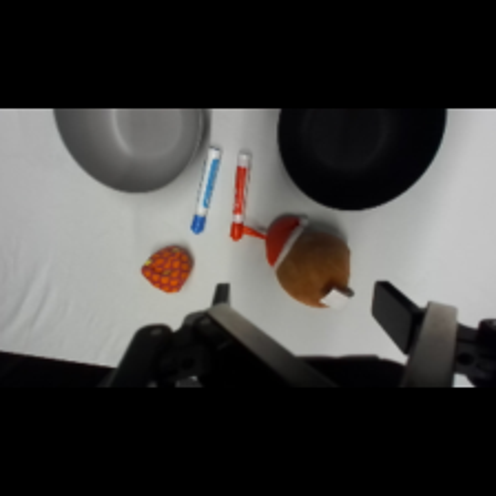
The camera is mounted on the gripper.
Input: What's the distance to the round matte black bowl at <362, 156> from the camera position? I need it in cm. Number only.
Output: 35.4
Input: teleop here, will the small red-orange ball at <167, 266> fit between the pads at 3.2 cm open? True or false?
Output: false
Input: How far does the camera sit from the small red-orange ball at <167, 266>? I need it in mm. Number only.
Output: 391
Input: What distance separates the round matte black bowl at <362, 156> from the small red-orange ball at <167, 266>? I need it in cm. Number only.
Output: 30.9
